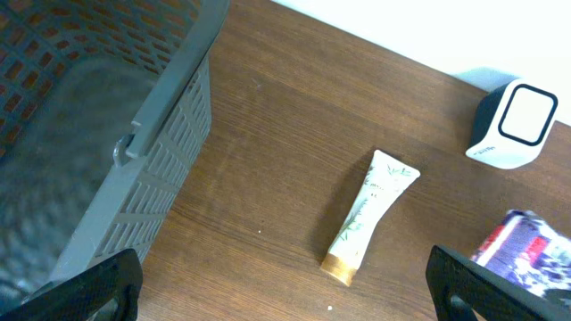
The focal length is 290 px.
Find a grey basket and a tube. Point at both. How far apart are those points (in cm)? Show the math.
Grey basket: pixel (128, 45), depth ≈ 42.3 cm
Tube: pixel (389, 177), depth ≈ 45.4 cm
Difference across the image ≈ 44.1 cm
Depth difference = 45.4 - 42.3 = 3.1 cm
Distance = √(difference across the image² + depth difference²) = √(44.1² + 3.1²) = 44.2 cm
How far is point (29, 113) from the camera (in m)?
0.427
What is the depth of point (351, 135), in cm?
49.5
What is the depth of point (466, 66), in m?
0.509
